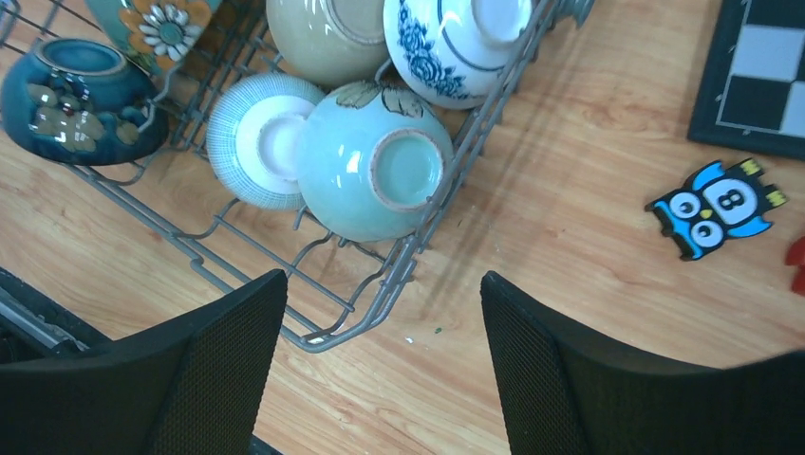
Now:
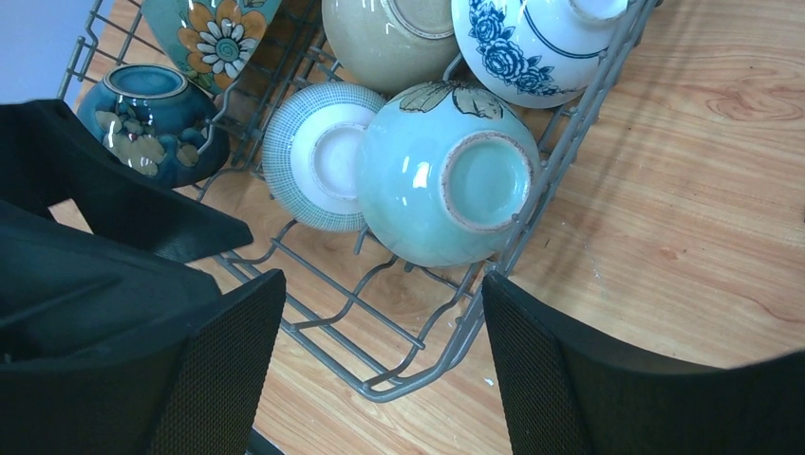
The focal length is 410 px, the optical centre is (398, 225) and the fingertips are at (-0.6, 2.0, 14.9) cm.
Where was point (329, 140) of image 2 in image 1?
[272, 127]
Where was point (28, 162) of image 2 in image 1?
out of view
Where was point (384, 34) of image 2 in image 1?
[324, 35]
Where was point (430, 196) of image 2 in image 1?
[360, 180]
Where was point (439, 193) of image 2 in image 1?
[367, 178]
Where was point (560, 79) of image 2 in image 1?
[470, 86]
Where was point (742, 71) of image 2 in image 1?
[609, 90]
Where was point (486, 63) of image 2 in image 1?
[411, 68]
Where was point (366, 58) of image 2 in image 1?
[307, 54]
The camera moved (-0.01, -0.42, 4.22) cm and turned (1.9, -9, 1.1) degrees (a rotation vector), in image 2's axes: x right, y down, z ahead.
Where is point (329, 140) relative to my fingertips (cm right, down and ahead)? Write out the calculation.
Same point in image 1: (272, 127)
Lens distortion: small
Corrected for the turn = (272, 127) rotated by (-1.9, 9, -1.1) degrees = (339, 146)
Disparity in x = 339 − 329 = 10 px
Pixels from centre = 339 − 398 = -59 px
Depth = (focal length × move right − pixels from centre × move ahead) / disparity = (410 × (-0.01) − (-59) × 4.22) / 10 = (-4.1 − (-248.98)) / 10 = 244.88 / 10 = 24.5 cm
Right of the camera = (x − centre x) × depth / focal length = (329 − 398) × 24.5 / 410 = -4.1 cm
Down from the camera = (y − centre y) × depth / focal length = (140 − 225) × 24.5 / 410 = -5.1 cm
From the fingertips = (right, down, depth) − fingertips = (-4.1, -5.1, 24.5) − (-0.6, 2.0, 14.9) = (-3.5, -7.1, 9.6) cm
If I closed now, would that point be between the fingertips? no
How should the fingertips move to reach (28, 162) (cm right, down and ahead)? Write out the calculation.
Same point in image 1: out of view, so can't triangulate
Depth ≈ 18.9 cm
Right of the camera ≈ -17.3 cm
Down from the camera ≈ -2.9 cm
From the fingertips = (right, down, depth) − fingertips = (-17.3, -2.9, 18.9) − (-0.6, 2.0, 14.9) = (-16.7, -4.9, 4.0) cm
If I closed now, would that point be between the fingertips? no
